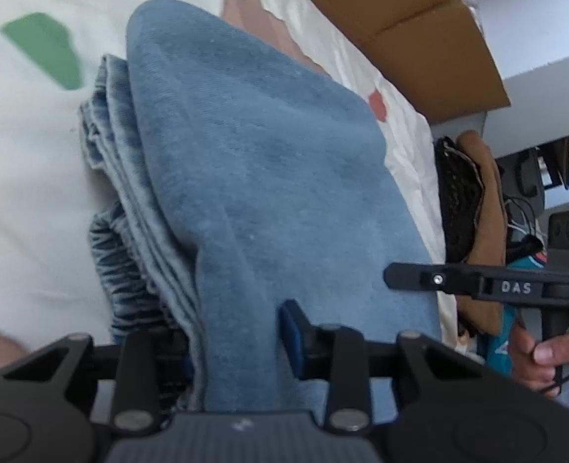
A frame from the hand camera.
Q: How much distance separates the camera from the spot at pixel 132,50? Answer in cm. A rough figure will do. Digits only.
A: 13
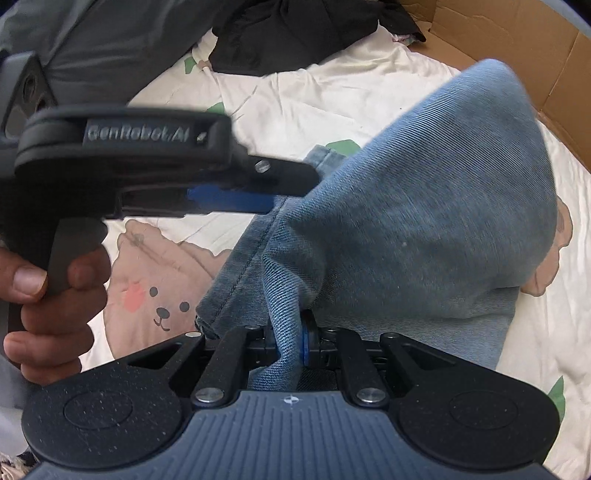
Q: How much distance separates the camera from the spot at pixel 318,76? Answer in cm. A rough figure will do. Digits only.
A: 33
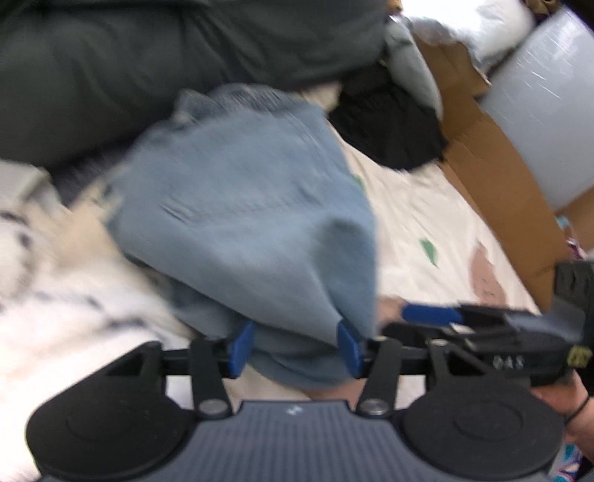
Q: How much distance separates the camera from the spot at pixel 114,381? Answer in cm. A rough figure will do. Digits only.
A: 7
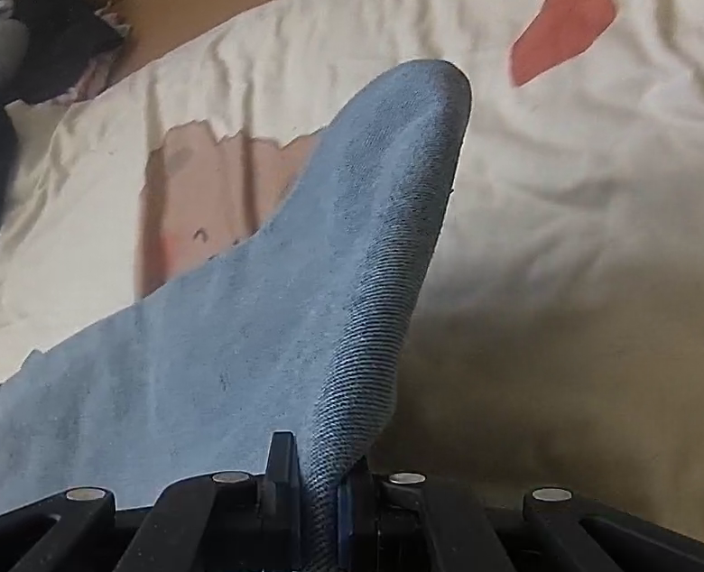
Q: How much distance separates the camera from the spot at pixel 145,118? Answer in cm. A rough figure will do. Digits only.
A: 54
